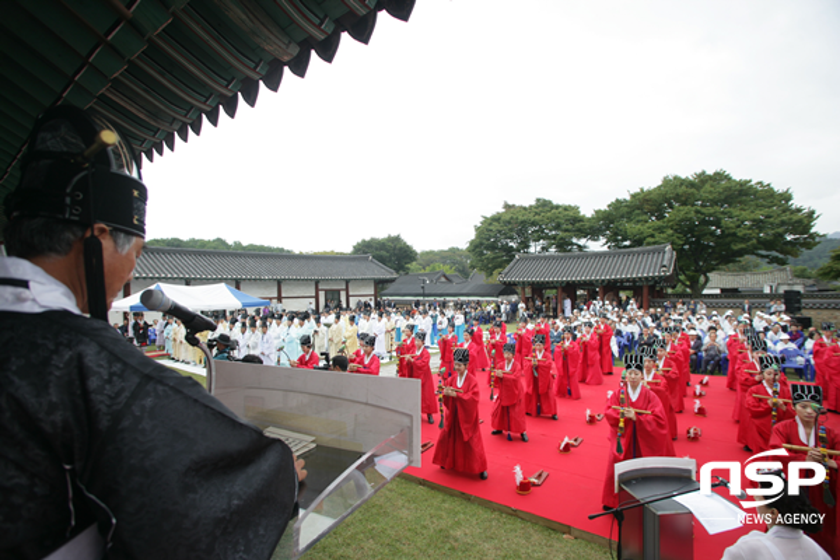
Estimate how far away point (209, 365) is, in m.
1.895
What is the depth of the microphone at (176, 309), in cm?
169.9
